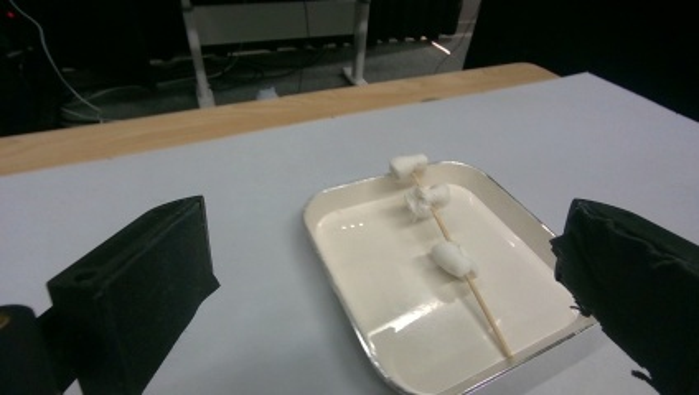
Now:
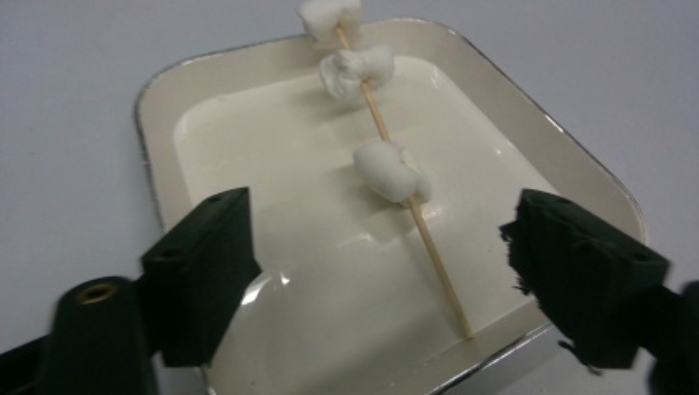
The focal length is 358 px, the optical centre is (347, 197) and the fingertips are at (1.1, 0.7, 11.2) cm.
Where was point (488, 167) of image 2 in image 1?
[509, 255]
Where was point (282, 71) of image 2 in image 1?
[374, 195]
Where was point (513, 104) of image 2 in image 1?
[522, 218]
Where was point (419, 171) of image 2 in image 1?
[470, 258]
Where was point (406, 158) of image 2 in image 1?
[462, 251]
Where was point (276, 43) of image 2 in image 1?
[373, 179]
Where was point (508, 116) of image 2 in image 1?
[519, 224]
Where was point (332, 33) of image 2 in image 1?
[409, 175]
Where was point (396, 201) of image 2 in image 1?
[459, 276]
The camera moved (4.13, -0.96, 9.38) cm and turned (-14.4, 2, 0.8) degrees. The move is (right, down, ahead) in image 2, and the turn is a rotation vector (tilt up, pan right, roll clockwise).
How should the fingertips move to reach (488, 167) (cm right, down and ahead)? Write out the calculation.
Match in image 1: (509, 255)
Lens distortion: small
Without the rotation = (509, 255) rotated by (14.4, -2, -0.8) degrees = (493, 162)
Disparity in x = 493 − 488 = 5 px, too small to triangulate
Estimated depth ≈ 15.0 cm
Right of the camera = (x − centre x) × depth ÷ focal length = (488 − 347) × 15.0 ÷ 358 = 5.9 cm
Down from the camera = (y − centre y) × depth ÷ focal length = (167 − 197) × 15.0 ÷ 358 = -1.3 cm
Offset = (right, down, depth) − fingertips = (5.9, -1.3, 15.0) − (1.1, 0.7, 11.2) = (4.8, -2.0, 3.8) cm
Is that point where the fingertips would close? no
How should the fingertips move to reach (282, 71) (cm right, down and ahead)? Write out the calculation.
Match in image 1: (374, 195)
Lens distortion: small
Without the rotation = (374, 195) rotated by (14.4, -2, -0.8) degrees = (361, 103)
Disparity in x = 361 − 282 = 79 px
Pixels from centre = 361 − 347 = 14 px
Depth = (focal length × move right − pixels from centre × move ahead) ÷ disparity = (358 × 4.13 − 14 × 9.38) ÷ 79 = (1478.54 − 131.32) ÷ 79 = 1347.22 ÷ 79 = 17.1 cm
Right of the camera = (x − centre x) × depth ÷ focal length = (282 − 347) × 17.1 ÷ 358 = -3.1 cm
Down from the camera = (y − centre y) × depth ÷ focal length = (71 − 197) × 17.1 ÷ 358 = -6.0 cm
Offset = (right, down, depth) − fingertips = (-3.1, -6.0, 17.1) − (1.1, 0.7, 11.2) = (-4.2, -6.7, 5.9) cm
Is that point where the fingertips would close? no
